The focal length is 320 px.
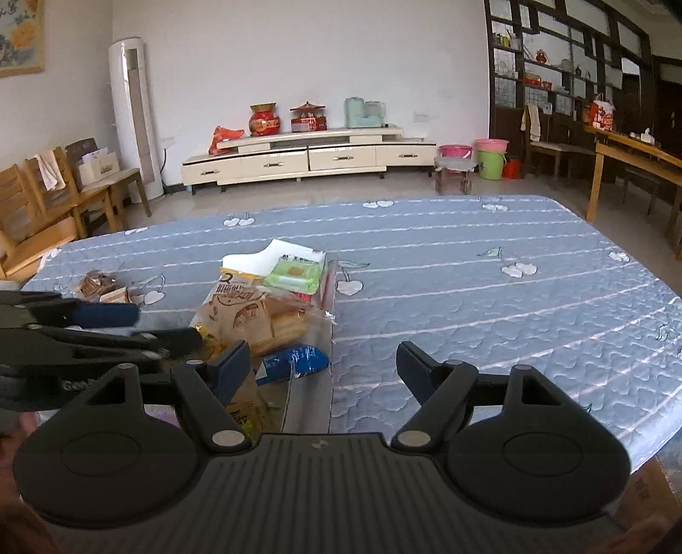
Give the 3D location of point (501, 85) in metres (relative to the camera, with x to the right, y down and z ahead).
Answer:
(1.850, -1.916, 2.491)

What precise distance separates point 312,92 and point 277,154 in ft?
2.176

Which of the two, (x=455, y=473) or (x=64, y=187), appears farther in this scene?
(x=64, y=187)

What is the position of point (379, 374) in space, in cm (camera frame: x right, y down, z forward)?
(5.4, 9.9, 28.9)

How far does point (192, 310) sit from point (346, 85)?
2.702 m

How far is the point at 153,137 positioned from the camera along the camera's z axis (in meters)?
2.532

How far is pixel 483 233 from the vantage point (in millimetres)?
535

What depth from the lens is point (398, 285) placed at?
41.6 centimetres

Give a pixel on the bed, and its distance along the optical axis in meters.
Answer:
(490, 307), 0.358 meters

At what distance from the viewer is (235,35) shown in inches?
85.61

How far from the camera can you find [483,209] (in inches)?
24.89

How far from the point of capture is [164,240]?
61.1cm

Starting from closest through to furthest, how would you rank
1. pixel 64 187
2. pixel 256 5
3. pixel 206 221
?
pixel 206 221 → pixel 64 187 → pixel 256 5

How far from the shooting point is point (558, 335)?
0.976 feet

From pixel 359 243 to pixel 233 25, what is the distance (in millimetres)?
2805

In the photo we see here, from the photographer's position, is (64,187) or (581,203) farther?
(581,203)

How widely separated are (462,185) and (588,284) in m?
2.065

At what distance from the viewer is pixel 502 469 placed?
0.043 meters
